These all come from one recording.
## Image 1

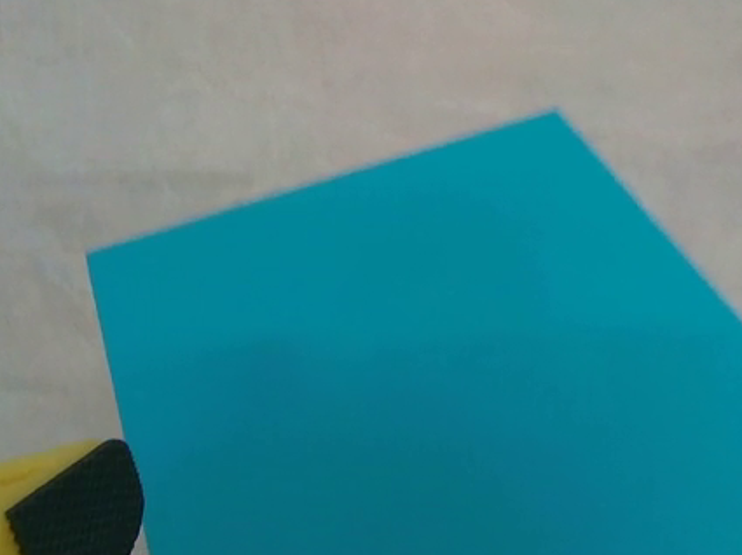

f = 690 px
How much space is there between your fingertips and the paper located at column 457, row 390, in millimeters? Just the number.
116
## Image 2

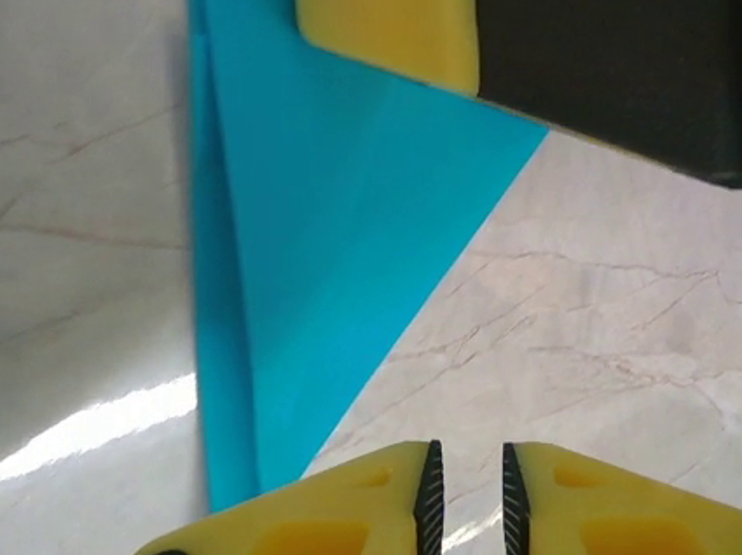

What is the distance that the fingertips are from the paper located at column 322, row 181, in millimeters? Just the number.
58
